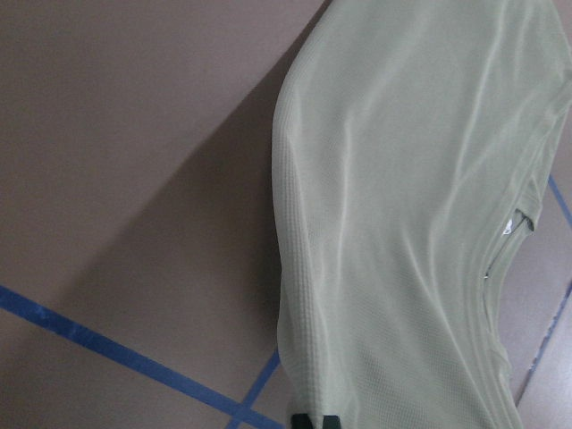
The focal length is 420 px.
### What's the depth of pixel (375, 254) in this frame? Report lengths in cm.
About 33.7 cm

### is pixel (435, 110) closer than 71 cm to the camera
Yes

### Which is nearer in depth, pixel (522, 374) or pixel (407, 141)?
Pixel (407, 141)

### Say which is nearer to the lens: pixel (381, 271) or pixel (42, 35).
Pixel (42, 35)

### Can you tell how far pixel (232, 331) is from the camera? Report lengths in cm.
About 28.9 cm

